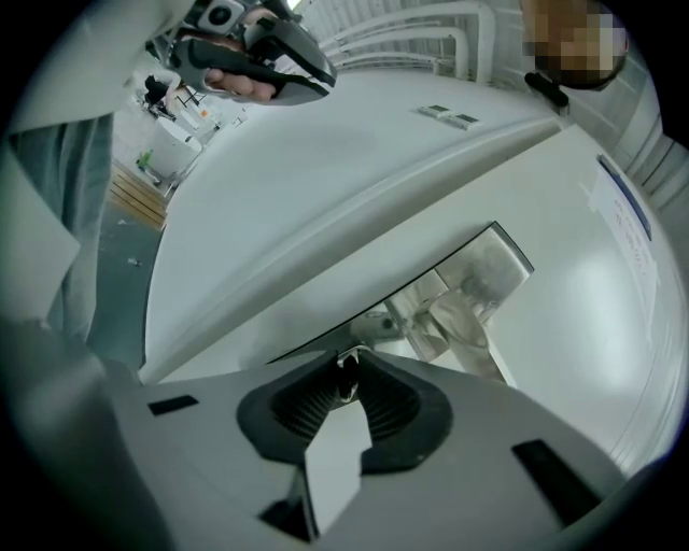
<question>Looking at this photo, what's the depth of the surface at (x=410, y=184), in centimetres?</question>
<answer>approximately 23.3 centimetres</answer>
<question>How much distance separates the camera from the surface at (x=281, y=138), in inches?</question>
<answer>approximately 14.3 inches</answer>
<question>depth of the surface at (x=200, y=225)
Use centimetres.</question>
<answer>approximately 39.1 centimetres</answer>
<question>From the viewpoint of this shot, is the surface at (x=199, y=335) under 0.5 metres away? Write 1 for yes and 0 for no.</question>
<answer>1</answer>
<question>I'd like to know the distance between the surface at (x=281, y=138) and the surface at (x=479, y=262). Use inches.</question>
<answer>approximately 21.1 inches</answer>
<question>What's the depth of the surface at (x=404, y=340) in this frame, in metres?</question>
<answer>approximately 0.135 metres</answer>
